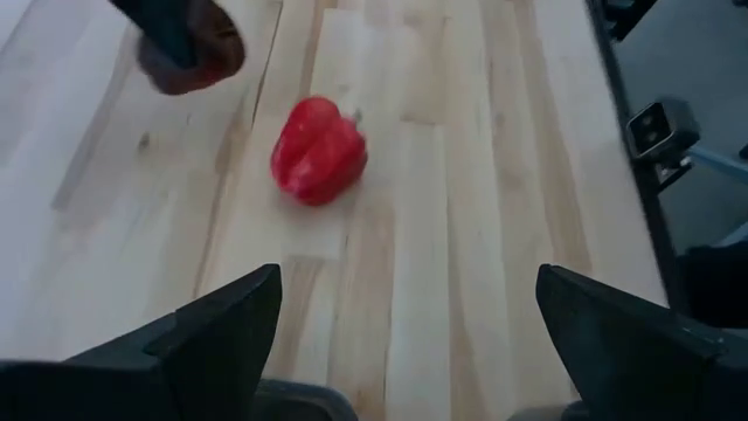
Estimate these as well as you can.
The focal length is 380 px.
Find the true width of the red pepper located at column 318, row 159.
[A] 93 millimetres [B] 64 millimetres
[B] 64 millimetres
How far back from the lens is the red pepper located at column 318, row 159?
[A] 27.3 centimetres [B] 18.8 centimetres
[A] 27.3 centimetres
